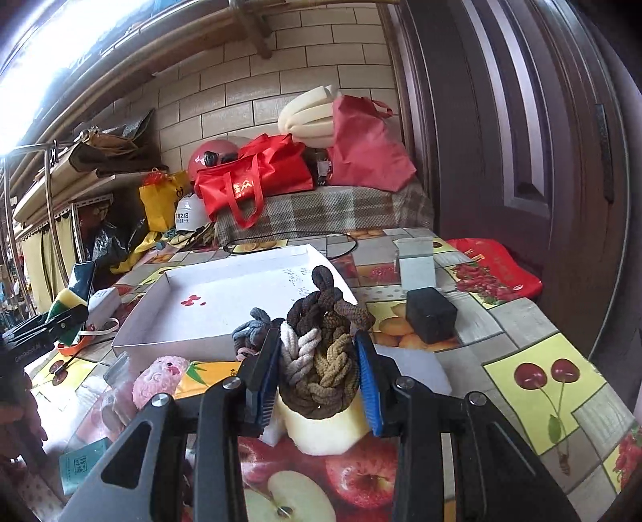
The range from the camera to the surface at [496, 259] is 0.568 meters.
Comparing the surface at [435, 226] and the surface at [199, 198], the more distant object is the surface at [199, 198].
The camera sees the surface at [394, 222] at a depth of 0.718 meters.
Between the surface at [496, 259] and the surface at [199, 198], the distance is 1.063 meters.
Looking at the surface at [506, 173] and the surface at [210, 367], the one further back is the surface at [506, 173].
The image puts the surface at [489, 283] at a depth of 0.319 meters.
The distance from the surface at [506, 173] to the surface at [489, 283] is 0.470 meters.
